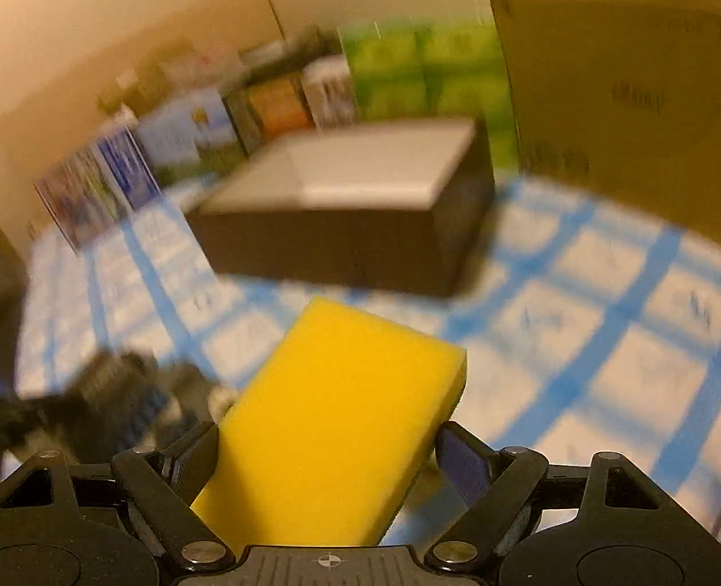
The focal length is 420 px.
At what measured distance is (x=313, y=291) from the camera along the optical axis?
50.5 cm

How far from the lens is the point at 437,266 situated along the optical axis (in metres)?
0.400

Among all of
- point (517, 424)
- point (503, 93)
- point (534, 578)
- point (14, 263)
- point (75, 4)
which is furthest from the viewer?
point (14, 263)

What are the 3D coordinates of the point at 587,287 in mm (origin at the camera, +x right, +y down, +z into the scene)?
(230, -9, 393)

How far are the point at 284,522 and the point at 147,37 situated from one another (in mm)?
1928

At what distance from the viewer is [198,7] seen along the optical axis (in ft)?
4.847

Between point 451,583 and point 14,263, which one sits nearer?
point 451,583

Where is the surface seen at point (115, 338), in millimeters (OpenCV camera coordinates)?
(-360, 63, 555)

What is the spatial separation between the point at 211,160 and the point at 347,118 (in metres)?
0.399

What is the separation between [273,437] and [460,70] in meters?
0.591

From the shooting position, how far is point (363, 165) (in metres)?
0.645

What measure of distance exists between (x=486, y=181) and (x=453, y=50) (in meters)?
0.206

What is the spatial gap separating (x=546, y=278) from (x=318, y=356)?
1.148 ft

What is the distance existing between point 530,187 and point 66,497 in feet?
1.989

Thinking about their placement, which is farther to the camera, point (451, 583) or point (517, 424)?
point (517, 424)

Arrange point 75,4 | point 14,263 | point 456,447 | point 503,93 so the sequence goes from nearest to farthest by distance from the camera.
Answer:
point 456,447
point 503,93
point 75,4
point 14,263

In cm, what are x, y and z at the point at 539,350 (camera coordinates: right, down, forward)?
(15.9, 4.8, 35.4)

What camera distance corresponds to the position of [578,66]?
0.406 m

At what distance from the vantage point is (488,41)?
50.0 centimetres

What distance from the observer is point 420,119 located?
1.855 ft

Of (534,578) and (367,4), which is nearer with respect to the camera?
(534,578)

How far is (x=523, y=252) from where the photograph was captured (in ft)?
1.506

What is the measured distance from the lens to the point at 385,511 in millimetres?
106
